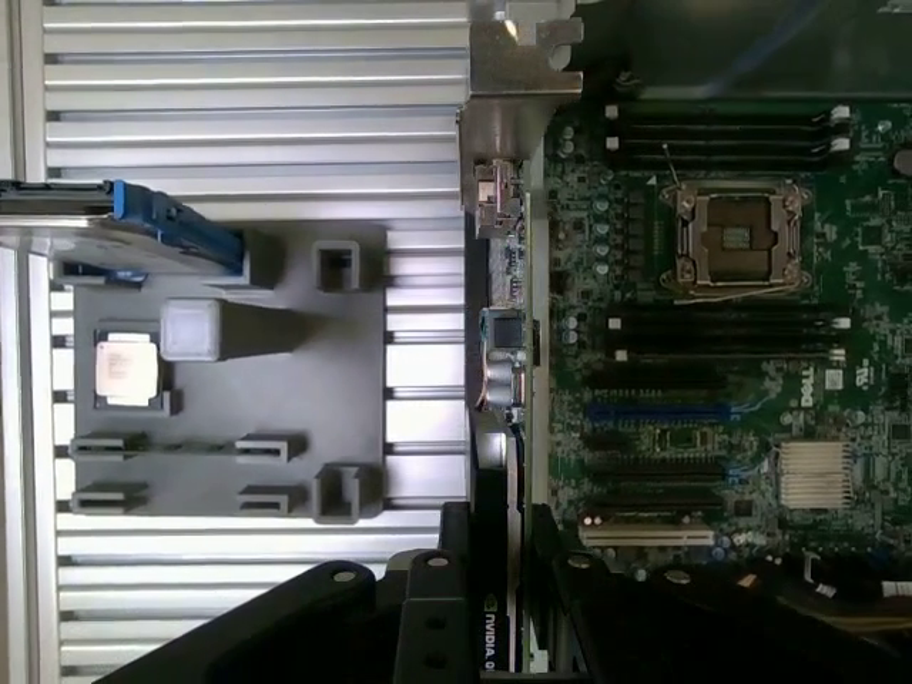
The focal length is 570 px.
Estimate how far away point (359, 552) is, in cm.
40.1
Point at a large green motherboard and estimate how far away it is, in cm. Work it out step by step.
Position in the image: (733, 421)
Edge pixels: (728, 106), (734, 558)
Apparent size = √((734 − 728)² + (558 − 106)²) = 452 px
Real size ≈ 29.9 cm
Depth = focal length × real size ÷ apparent size = 570 × 29.9 ÷ 452 = 37.7 cm
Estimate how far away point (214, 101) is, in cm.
39.4
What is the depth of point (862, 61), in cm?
32.2
